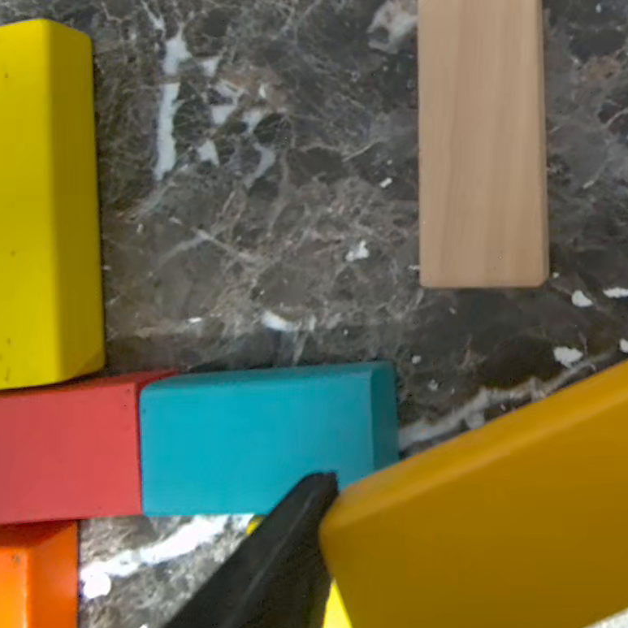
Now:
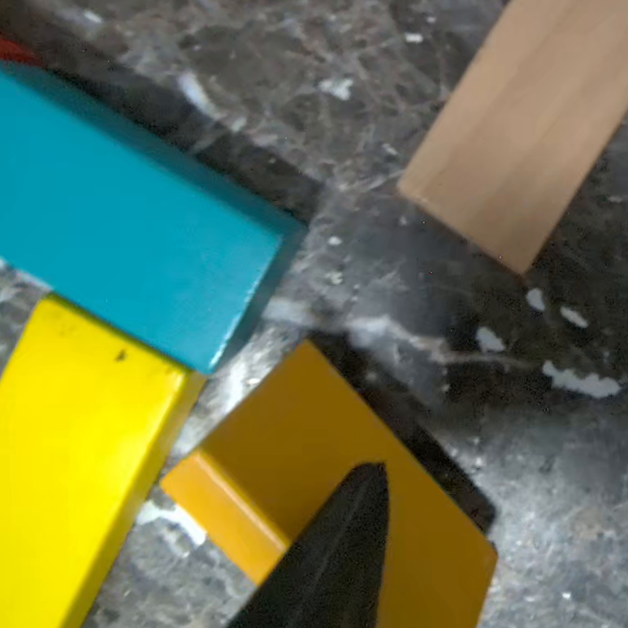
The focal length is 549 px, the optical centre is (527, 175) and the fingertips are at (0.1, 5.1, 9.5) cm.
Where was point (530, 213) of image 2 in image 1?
[518, 236]
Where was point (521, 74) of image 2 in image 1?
[453, 150]
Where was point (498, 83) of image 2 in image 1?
[443, 167]
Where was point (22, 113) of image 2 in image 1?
[178, 407]
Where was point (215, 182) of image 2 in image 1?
[313, 370]
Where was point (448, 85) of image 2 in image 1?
[419, 195]
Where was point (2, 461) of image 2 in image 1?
out of view
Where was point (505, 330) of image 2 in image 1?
[573, 338]
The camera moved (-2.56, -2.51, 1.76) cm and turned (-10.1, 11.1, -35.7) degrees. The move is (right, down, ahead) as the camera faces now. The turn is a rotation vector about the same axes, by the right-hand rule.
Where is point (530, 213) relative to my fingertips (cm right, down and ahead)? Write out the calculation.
In image 1: (518, 236)
Lens distortion: small
With the camera's turn undone = (518, 236) rotated by (10.1, -11.1, 35.7) degrees = (411, 95)
Shift in x = 411 - 530 = -119 px
Pixels from centre = 411 - 527 = -116 px
Depth = (focal length * move right - pixels from centre * move ahead) / shift = (549 * (-2.56) - (-116) * 1.76) / (-119) = (-1405.44 - (-204.16)) / (-119) = -1201.28 / (-119) = 10.1 cm
Right of the camera = (x - centre x) * depth / focal length = (530 - 527) * 10.1 / 549 = 0.1 cm
Down from the camera = (y - centre y) * depth / focal length = (213 - 175) * 10.1 / 549 = 0.7 cm
Offset = (right, down, depth) - fingertips = (0.1, 0.7, 10.1) - (0.1, 5.1, 9.5) = (0.0, -4.4, 0.6) cm
Would closing now pinch that exact spot? no
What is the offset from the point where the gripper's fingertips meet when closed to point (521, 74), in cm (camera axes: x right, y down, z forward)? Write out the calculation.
In image 1: (453, 150)
Lens distortion: small
With the camera's turn undone = (453, 150) rotated by (10.1, -11.1, 35.7) degrees = (405, -21)
Shift in x = 405 - 521 = -116 px
Pixels from centre = 405 - 527 = -122 px
Depth = (focal length * move right - pixels from centre * move ahead) / shift = (549 * (-2.56) - (-122) * 1.76) / (-116) = (-1405.44 - (-214.72)) / (-116) = -1190.72 / (-116) = 10.3 cm
Right of the camera = (x - centre x) * depth / focal length = (521 - 527) * 10.3 / 549 = -0.1 cm
Down from the camera = (y - centre y) * depth / focal length = (74 - 175) * 10.3 / 549 = -1.9 cm
Offset = (right, down, depth) - fingertips = (-0.1, -1.9, 10.3) - (0.1, 5.1, 9.5) = (-0.2, -7.0, 0.8) cm
Would closing now pinch that exact spot? no
